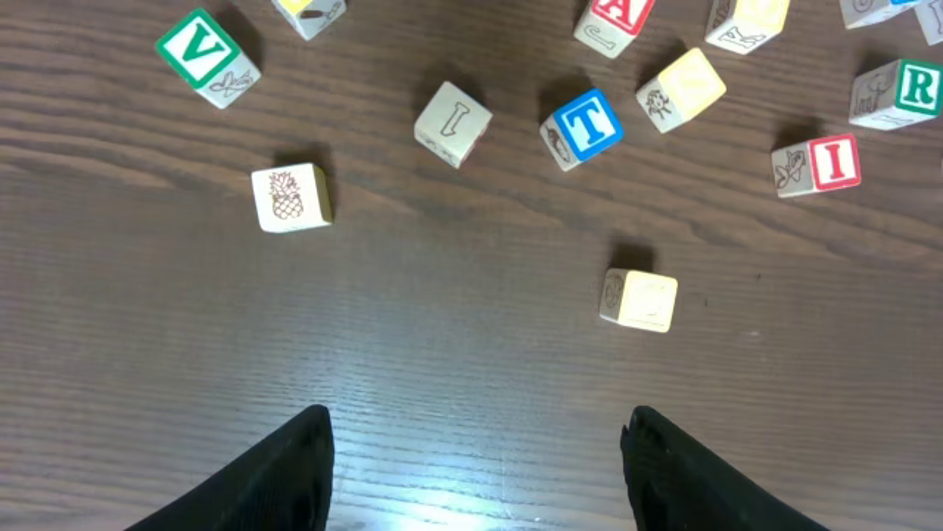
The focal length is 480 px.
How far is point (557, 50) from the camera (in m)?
0.281
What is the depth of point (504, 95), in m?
0.278
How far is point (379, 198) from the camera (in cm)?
27.2
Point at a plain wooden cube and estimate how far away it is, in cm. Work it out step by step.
Location: (637, 304)
Edges: (602, 292), (672, 306)
Size in the image = sqrt((672 - 602)^2 + (306 - 292)^2) = 71 px
Physical size ≈ 3.8 cm
Depth = focal length * physical size / size in the image = 480 * 3.8 / 71 = 25.7 cm
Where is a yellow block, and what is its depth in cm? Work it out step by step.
Location: (693, 83)
Edges: (676, 62), (709, 105)
Size in the image = sqrt((709 - 676)^2 + (105 - 62)^2) = 54 px
Physical size ≈ 3.0 cm
Depth = focal length * physical size / size in the image = 480 * 3.0 / 54 = 26.7 cm
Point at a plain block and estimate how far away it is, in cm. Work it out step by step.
Location: (453, 120)
Edges: (433, 150), (471, 97)
Size in the image = sqrt((471 - 433)^2 + (150 - 97)^2) = 65 px
Physical size ≈ 3.3 cm
Depth = focal length * physical size / size in the image = 480 * 3.3 / 65 = 24.4 cm
